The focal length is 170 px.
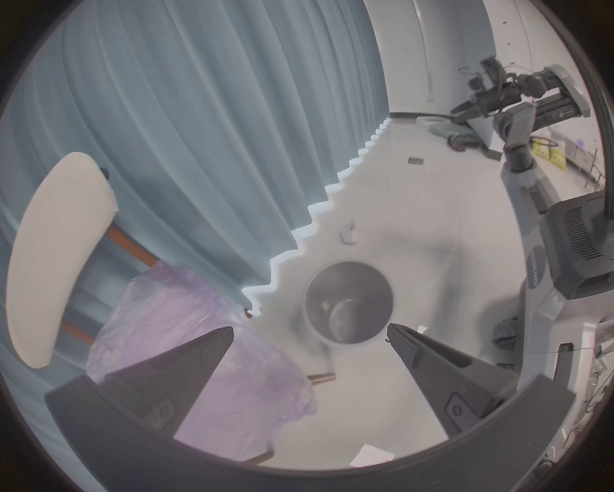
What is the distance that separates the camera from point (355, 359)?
0.47 m

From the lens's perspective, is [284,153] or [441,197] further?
[441,197]

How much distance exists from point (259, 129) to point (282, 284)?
639 millimetres

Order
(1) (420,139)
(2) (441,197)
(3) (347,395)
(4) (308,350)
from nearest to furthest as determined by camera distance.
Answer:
1. (3) (347,395)
2. (4) (308,350)
3. (2) (441,197)
4. (1) (420,139)

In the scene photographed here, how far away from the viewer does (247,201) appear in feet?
1.88

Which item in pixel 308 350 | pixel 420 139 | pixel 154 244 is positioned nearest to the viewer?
pixel 154 244

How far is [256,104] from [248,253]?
54.1 centimetres

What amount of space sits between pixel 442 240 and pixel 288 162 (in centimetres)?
75.1

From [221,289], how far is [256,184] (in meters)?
0.39

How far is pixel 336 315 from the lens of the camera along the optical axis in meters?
0.58

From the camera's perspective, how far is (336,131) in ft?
2.98

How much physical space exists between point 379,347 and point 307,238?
59.9 cm

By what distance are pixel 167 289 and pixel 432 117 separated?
9.094 feet

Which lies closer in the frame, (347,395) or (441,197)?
(347,395)

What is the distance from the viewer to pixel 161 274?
0.888ft

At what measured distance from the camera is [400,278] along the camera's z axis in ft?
1.93

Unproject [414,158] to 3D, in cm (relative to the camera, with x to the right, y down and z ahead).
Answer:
(84.5, -68.5, 105.2)

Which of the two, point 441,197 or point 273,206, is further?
point 441,197

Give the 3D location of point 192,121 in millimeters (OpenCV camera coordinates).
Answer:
(-319, -351, 339)

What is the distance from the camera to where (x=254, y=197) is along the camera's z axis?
1.859 feet

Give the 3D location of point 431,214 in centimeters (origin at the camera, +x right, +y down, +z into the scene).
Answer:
(64.0, -16.4, 71.2)

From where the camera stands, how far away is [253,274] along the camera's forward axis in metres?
0.66

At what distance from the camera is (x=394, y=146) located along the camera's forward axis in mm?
1250
